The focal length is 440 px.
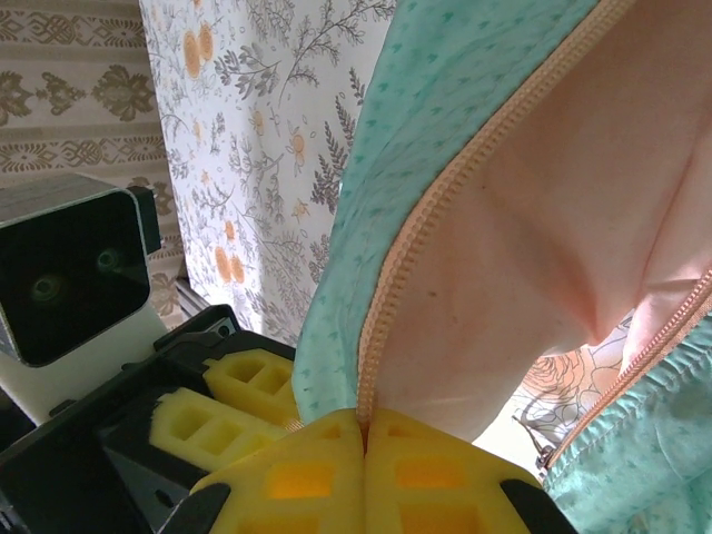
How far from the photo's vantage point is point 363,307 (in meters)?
0.079

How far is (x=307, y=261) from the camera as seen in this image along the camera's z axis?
0.310 metres

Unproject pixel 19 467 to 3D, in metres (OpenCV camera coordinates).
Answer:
(-0.084, 0.050, 0.106)

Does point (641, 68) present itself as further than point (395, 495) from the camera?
Yes

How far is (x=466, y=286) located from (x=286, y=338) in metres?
0.273

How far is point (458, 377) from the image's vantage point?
0.409ft

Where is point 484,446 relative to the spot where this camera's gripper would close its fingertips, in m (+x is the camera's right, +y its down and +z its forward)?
(0.060, 0.053, 0.119)

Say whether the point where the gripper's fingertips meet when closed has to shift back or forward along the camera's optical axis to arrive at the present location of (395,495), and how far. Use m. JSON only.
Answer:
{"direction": "back", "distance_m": 0.033}

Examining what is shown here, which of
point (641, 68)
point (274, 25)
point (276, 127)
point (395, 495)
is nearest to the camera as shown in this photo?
point (395, 495)

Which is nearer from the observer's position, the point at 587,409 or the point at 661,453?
the point at 661,453

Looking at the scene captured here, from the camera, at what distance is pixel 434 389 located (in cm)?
12.0

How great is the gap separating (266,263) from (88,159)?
1.157 ft

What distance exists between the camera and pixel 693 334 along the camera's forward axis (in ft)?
0.372

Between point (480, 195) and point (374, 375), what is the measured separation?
66mm

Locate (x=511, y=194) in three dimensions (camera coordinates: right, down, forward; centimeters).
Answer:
(4.4, -2.1, 12.5)

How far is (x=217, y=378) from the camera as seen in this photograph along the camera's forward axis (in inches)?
5.20

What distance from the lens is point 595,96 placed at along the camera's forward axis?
0.369 feet

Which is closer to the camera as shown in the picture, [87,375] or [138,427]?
[138,427]

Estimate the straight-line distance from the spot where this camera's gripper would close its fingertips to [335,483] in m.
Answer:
0.029

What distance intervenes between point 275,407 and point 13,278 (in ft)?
0.243

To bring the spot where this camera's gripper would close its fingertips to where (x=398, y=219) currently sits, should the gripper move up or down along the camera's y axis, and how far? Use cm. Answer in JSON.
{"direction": "up", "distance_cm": 4.4}

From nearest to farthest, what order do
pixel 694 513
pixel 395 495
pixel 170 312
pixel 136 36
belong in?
pixel 395 495
pixel 694 513
pixel 136 36
pixel 170 312

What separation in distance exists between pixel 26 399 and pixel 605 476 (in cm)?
17.6

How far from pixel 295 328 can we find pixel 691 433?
27.9 centimetres

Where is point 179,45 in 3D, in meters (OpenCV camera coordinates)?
(-0.170, -0.210, 0.408)

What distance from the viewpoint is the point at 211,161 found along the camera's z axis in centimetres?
41.3

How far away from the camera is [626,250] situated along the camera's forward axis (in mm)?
125
